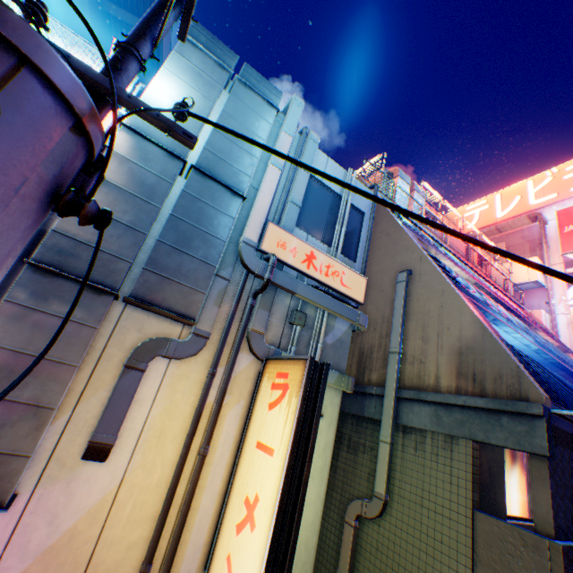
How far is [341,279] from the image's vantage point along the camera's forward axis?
21.4 ft

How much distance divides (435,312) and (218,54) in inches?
295

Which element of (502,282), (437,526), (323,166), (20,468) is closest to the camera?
(20,468)

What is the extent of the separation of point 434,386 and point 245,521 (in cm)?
476

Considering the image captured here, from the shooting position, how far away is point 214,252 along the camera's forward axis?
191 inches

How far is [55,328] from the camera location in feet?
11.6

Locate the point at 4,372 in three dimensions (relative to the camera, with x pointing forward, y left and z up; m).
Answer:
(3.22, 3.16, -0.97)

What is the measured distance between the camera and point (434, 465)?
5.76m

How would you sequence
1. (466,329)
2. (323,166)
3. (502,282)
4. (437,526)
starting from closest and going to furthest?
(437,526)
(466,329)
(323,166)
(502,282)

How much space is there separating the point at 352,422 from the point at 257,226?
5936mm

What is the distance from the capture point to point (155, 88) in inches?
193

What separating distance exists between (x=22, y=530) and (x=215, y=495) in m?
2.32

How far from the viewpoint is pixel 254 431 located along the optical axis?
4.44 metres

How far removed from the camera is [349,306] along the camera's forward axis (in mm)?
6367

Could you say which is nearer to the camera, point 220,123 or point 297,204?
point 220,123

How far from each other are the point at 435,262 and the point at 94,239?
8.68 meters

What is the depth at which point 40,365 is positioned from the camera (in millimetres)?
3389

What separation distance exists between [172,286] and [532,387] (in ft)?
20.7

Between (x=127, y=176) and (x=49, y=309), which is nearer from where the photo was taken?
(x=49, y=309)

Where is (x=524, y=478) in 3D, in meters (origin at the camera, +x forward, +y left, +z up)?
(7.31, -6.07, -4.90)

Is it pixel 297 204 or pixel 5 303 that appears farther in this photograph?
pixel 297 204

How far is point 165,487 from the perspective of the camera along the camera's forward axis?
13.7 feet

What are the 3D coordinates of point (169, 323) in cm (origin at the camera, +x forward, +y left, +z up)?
(468, 191, -61)
